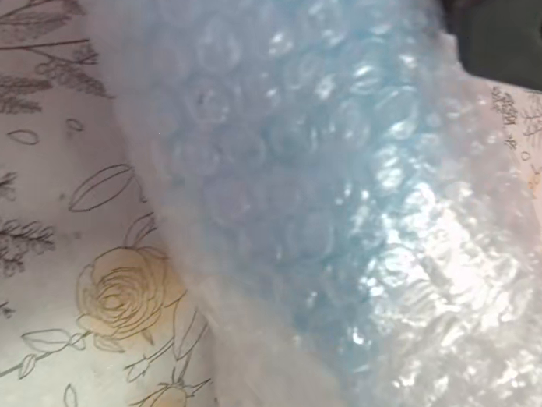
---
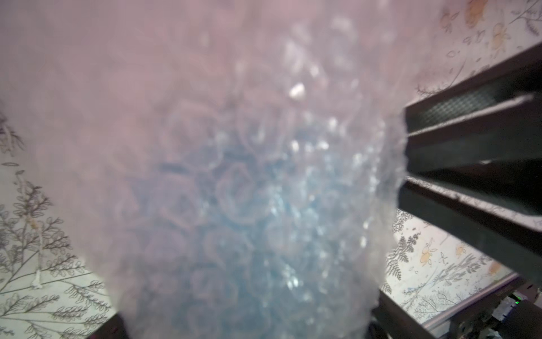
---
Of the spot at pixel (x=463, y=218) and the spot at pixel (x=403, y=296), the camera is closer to the spot at pixel (x=463, y=218).
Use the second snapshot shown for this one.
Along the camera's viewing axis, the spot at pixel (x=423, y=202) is 76 millimeters out.
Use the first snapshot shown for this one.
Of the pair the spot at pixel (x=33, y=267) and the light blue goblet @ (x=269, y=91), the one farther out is the spot at pixel (x=33, y=267).
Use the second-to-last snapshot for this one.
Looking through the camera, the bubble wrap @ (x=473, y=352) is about 109 millimeters away.
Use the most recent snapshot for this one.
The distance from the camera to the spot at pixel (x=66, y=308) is 115 millimeters.
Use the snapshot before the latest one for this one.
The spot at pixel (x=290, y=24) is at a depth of 97 millimeters.
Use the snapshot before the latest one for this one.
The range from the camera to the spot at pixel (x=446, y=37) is 104 millimeters.
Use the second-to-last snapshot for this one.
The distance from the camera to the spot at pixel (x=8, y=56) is 144 millimeters.
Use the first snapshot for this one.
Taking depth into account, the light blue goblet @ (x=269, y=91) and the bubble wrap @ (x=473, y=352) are 67 millimeters apart.
